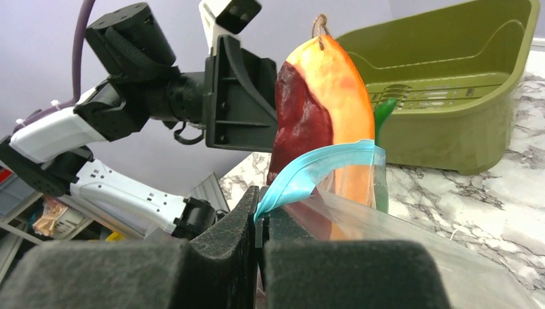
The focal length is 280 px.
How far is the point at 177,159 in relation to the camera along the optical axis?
806 millimetres

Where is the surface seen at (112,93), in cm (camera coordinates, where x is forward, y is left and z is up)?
(32.2, 18.8, 7.4)

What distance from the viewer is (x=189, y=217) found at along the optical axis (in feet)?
1.74

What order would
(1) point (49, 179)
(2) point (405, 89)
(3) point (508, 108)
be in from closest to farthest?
(3) point (508, 108), (1) point (49, 179), (2) point (405, 89)

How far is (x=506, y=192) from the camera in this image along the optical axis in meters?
0.40

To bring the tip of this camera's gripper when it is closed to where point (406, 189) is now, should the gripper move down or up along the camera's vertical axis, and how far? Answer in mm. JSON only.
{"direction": "down", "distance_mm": 40}

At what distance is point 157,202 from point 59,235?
1.78 m

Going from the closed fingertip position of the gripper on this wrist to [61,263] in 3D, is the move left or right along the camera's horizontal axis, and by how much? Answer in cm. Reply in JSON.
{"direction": "left", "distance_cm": 1.8}

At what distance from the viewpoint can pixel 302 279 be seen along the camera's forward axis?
0.03 m

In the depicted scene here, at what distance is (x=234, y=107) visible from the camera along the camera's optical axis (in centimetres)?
24.8

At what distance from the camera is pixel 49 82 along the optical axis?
1.970 ft

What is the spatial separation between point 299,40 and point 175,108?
57.8cm

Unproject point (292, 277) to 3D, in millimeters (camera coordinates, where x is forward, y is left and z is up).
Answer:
(31, -2, -14)

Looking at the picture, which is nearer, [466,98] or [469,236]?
[469,236]

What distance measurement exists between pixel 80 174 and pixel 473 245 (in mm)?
631

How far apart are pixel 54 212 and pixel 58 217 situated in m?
0.04

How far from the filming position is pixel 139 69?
0.27 m

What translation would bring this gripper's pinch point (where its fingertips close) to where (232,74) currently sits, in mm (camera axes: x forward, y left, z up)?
(97, 30, 90)

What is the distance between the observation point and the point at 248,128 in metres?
0.25

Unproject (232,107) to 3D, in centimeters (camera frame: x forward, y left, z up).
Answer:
(24.9, 3.8, 4.3)

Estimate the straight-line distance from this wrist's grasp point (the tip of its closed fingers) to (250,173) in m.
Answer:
0.62

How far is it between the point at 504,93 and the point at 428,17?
0.28 metres

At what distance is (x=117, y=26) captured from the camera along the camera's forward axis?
24.7 cm

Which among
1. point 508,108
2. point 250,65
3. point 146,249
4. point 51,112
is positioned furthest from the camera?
point 51,112

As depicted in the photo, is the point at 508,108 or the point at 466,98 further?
the point at 466,98

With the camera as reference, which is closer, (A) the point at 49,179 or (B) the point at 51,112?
(B) the point at 51,112

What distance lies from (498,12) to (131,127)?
588mm
